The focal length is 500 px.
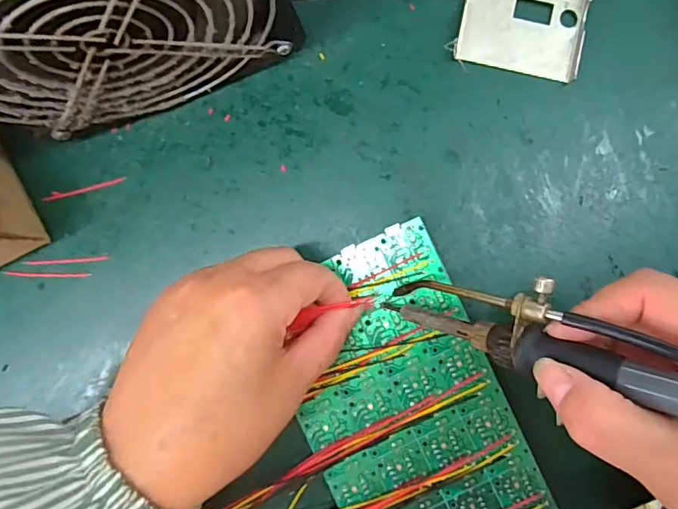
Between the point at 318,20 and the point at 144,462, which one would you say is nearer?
the point at 144,462

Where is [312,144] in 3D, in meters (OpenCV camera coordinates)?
(-0.012, -0.061, 0.286)

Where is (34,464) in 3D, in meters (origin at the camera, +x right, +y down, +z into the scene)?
(-0.099, 0.070, 0.188)

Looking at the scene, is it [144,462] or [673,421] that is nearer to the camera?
[673,421]

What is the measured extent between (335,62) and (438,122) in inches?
2.63

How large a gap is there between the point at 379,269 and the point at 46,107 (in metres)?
0.171

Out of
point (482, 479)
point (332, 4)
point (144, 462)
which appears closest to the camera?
point (144, 462)

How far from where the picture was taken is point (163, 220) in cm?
29.8

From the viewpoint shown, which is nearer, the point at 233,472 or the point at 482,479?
the point at 233,472

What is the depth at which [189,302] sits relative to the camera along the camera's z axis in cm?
20.4

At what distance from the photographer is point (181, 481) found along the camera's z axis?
0.187 m

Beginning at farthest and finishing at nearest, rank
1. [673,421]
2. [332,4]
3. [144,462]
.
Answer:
[332,4] > [144,462] > [673,421]

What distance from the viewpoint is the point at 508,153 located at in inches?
10.76

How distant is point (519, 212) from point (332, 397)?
14.3cm

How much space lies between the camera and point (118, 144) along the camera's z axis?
30.1 centimetres

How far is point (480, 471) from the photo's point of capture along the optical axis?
258mm

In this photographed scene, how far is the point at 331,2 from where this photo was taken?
28.5cm

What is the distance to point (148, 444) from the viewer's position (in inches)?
7.40

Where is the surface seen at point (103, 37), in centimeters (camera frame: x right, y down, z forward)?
(-9.0, -8.6, 21.6)

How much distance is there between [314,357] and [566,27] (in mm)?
224

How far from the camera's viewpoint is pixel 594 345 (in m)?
0.178

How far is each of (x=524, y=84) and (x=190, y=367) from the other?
0.223 metres

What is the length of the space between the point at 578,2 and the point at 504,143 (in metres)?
0.088
